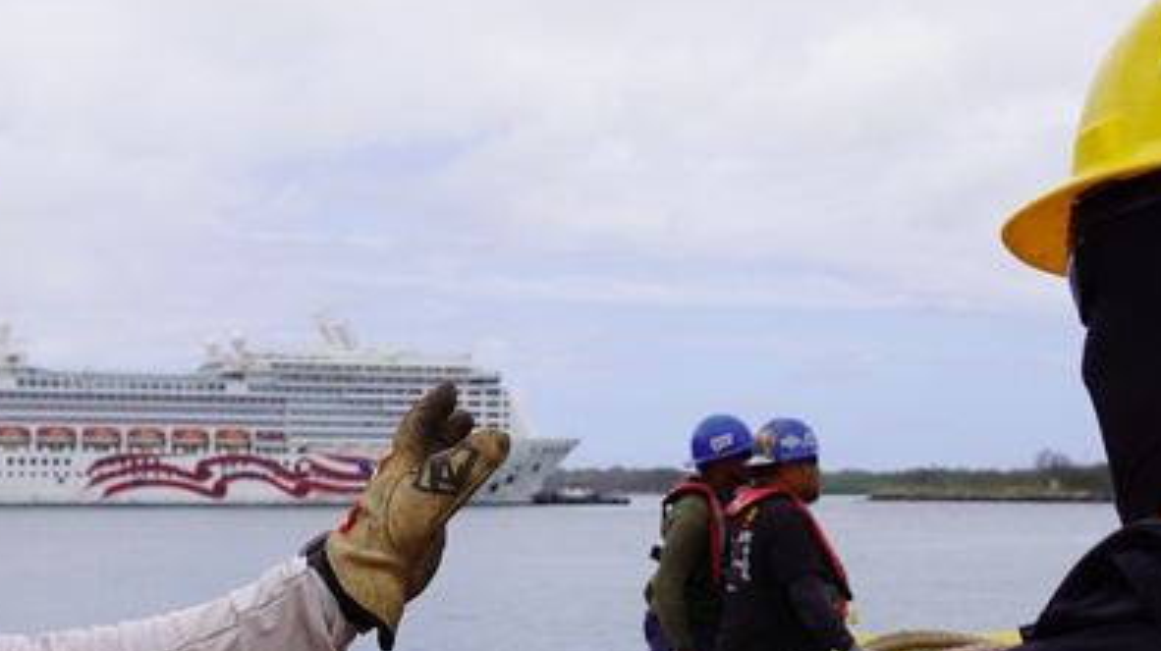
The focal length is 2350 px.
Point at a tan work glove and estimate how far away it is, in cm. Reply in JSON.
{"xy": [408, 511], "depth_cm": 181.4}
